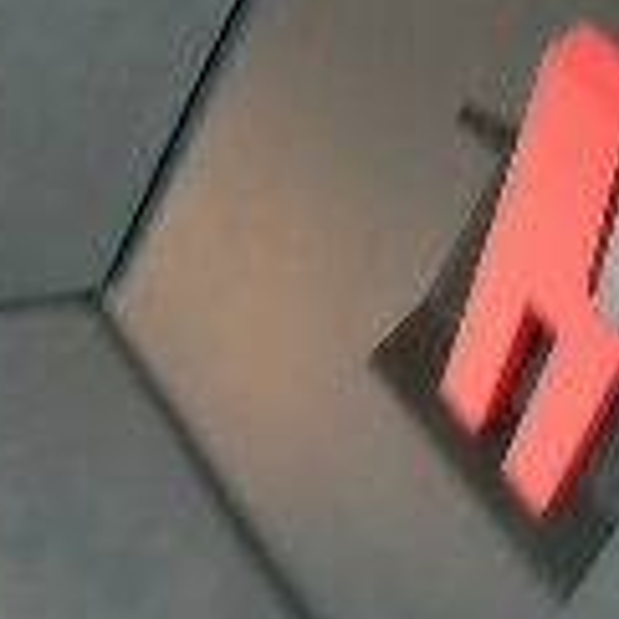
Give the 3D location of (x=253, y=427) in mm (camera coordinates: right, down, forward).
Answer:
(-30, 49, 461)

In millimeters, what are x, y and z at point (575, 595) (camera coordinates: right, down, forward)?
(123, 100, 365)

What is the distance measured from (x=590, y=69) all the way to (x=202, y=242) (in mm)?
277

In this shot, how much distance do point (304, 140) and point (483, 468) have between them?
0.169m

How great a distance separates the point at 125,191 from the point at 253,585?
0.617 feet

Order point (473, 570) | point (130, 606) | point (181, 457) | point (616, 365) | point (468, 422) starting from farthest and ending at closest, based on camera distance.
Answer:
point (181, 457), point (130, 606), point (473, 570), point (468, 422), point (616, 365)

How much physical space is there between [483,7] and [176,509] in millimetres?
264

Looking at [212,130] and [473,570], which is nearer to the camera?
[473,570]

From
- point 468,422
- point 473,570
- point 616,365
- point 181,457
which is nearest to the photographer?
point 616,365

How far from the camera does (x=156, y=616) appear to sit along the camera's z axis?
44.0 cm

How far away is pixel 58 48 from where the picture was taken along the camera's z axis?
0.458 metres

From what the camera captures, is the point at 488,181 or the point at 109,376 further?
the point at 109,376

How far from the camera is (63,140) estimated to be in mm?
477

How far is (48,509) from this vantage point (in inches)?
18.33

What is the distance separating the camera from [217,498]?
47.5cm

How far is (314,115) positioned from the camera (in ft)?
1.425

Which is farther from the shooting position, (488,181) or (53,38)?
(53,38)

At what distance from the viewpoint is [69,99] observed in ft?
1.537

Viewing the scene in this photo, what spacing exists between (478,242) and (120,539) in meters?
0.232

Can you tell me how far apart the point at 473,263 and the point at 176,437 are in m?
0.206

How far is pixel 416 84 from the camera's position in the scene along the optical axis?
401mm

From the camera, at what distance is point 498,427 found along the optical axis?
0.364 meters

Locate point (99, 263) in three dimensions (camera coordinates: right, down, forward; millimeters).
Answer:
(-127, -22, 506)
